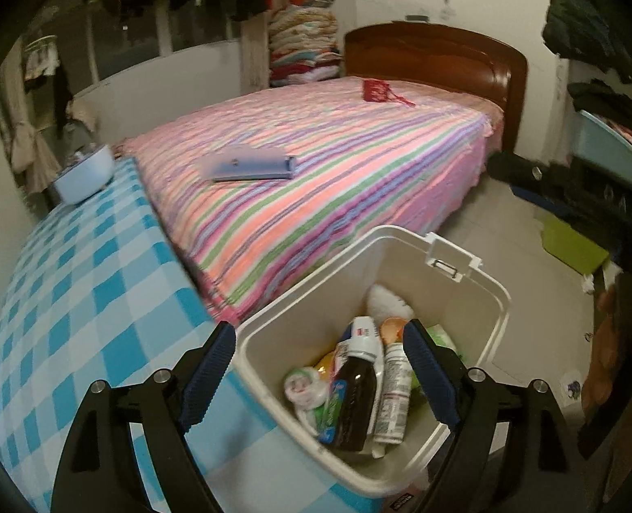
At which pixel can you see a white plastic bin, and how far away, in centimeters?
(471,278), 21.6 centimeters

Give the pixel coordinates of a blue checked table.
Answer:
(72, 303)

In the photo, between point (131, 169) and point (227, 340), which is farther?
point (131, 169)

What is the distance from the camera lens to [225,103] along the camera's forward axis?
117.7cm

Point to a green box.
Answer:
(572, 246)

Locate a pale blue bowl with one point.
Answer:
(84, 179)

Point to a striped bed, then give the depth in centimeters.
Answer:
(336, 168), 38.8 centimeters

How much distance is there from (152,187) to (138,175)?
153 mm

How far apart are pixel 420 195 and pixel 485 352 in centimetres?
47.3

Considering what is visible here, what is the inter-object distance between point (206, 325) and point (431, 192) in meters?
0.61

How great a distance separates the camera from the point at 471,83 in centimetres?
123.6

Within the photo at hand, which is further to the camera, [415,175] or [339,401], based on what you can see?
[415,175]

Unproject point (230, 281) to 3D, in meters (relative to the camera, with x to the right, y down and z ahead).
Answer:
(-0.096, 0.028, 0.271)

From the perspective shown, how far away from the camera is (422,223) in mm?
632

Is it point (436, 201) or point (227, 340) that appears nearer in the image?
point (227, 340)

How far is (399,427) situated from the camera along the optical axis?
0.18 meters

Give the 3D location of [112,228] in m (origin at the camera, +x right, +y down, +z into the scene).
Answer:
(-0.371, -0.053, 0.345)

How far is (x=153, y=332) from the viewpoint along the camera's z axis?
0.19 meters

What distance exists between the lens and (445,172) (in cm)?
62.9

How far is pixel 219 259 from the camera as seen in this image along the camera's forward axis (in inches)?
11.29

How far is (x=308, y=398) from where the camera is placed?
0.805ft

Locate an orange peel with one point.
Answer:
(391, 329)

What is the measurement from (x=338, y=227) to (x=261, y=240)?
0.411ft
